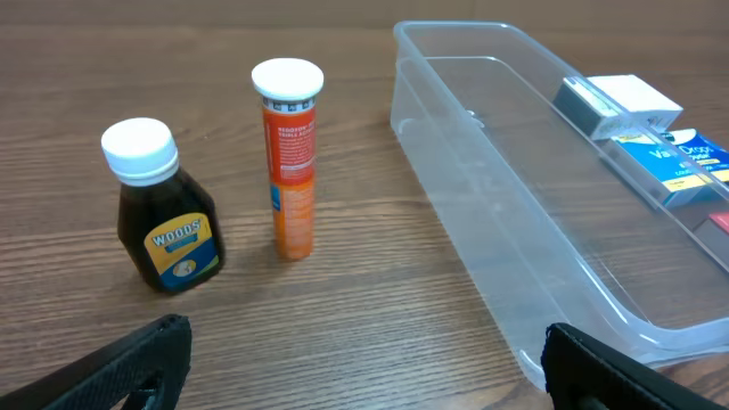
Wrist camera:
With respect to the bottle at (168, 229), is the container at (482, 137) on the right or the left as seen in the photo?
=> right
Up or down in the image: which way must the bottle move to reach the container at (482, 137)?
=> up
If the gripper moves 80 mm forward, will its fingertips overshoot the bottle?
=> no
